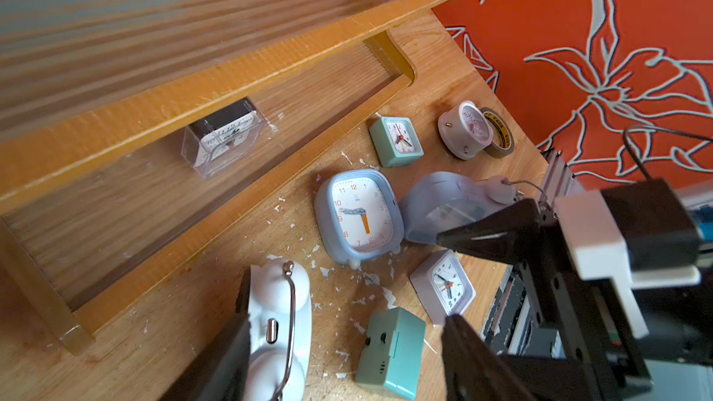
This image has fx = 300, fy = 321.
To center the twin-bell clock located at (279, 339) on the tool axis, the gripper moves 3.9 centimeters left and 9.2 centimeters down.
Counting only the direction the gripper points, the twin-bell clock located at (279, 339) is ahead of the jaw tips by 5.8 centimeters.
